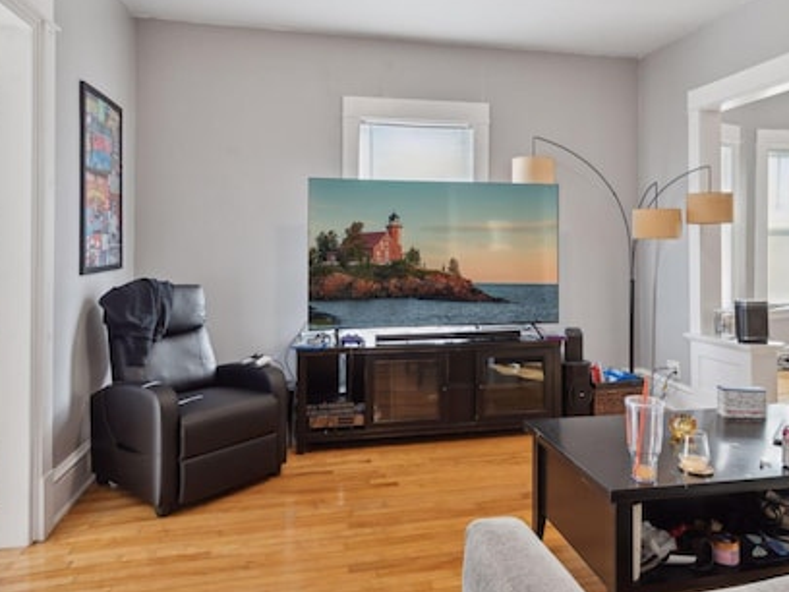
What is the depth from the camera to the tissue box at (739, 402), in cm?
250.8
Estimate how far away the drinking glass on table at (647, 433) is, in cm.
190.6
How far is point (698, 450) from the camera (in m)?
1.970
